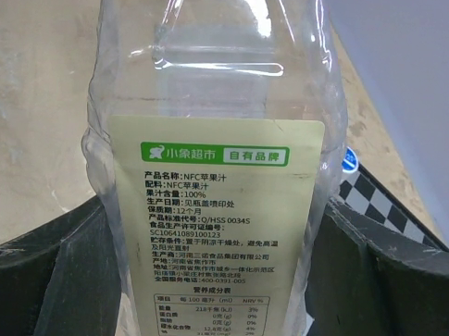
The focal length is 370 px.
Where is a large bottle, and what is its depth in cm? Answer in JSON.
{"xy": [217, 93], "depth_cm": 9.0}
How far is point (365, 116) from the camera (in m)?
0.699
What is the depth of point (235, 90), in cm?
9.1
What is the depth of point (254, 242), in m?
0.105
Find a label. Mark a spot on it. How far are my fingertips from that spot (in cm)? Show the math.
Where the fingertips would meet: pixel (215, 187), depth ≈ 14.9 cm
Label: pixel (215, 192), depth ≈ 9.6 cm
Forward = object depth - fingertip depth = 9.6 - 14.9 = -5.3 cm
Right of the fingertips ≈ 0.0 cm
Down from the fingertips ≈ -0.5 cm
Total distance = √(forward² + right² + down²) = √((-5.3)² + 0.0² + (-0.5)²) = 5.3 cm
